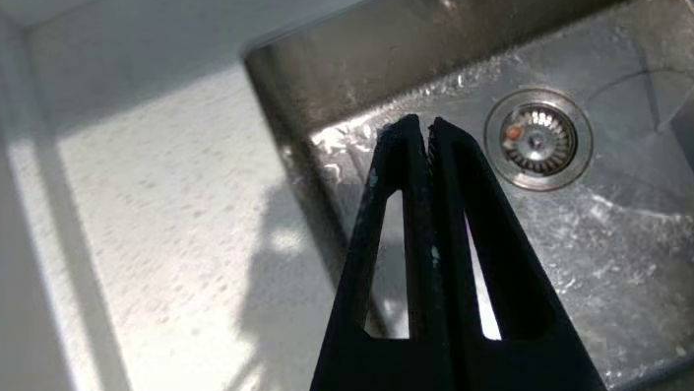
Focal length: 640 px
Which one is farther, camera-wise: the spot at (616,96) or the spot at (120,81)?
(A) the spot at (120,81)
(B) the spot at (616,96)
B
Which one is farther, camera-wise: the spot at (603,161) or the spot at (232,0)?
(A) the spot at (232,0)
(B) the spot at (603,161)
B
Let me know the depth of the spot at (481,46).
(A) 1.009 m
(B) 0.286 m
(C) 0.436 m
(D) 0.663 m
D
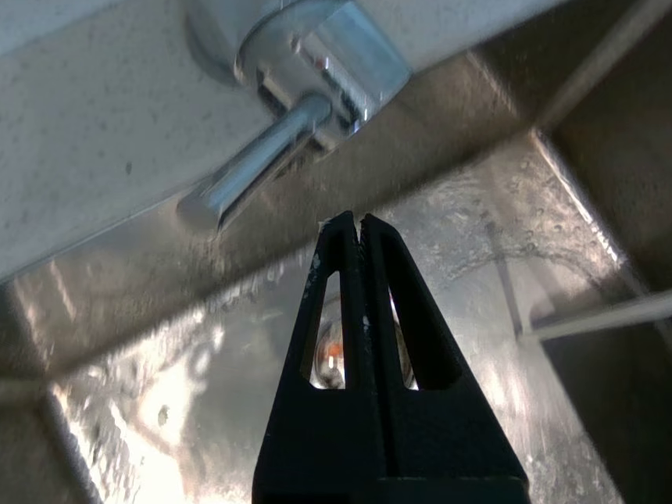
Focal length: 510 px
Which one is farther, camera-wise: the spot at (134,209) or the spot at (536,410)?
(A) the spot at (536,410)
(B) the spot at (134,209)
A
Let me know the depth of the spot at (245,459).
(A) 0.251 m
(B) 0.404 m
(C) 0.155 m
B
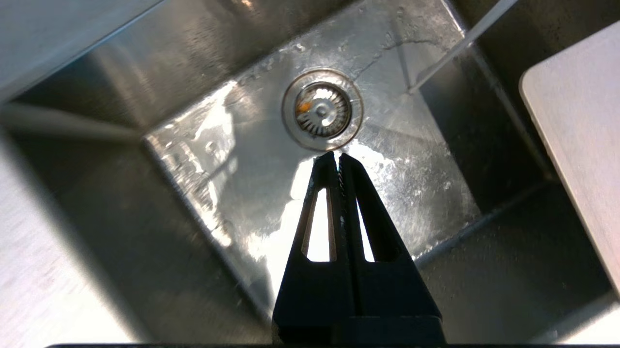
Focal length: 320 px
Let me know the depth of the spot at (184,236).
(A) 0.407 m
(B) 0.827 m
A
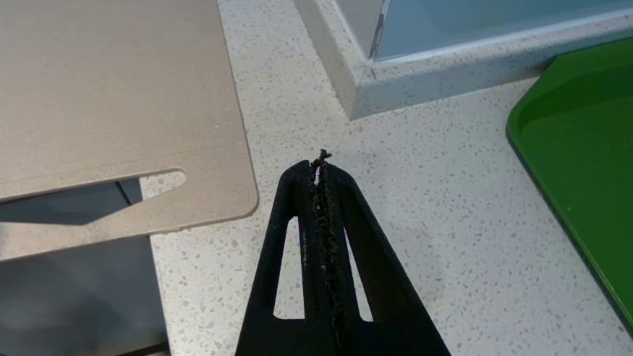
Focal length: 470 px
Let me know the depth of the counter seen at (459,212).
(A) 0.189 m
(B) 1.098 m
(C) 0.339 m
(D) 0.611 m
C
